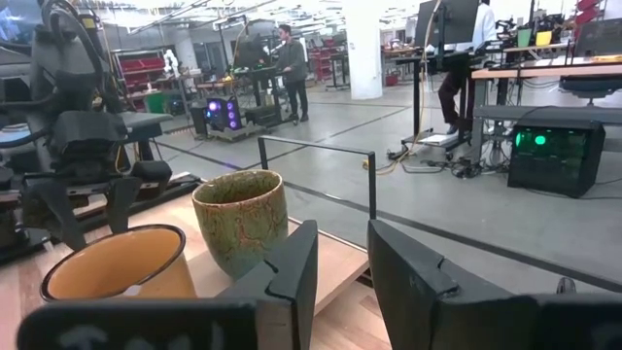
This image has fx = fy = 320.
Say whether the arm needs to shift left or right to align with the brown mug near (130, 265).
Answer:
Left, that's it.
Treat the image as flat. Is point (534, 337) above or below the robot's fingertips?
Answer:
In the image, point (534, 337) is below the robot's fingertips.
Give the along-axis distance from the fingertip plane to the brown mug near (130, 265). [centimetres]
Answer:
About 17.7 centimetres along the axis.
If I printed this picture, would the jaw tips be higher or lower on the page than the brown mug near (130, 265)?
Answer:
In the picture, the jaw tips appear higher than the brown mug near (130, 265).
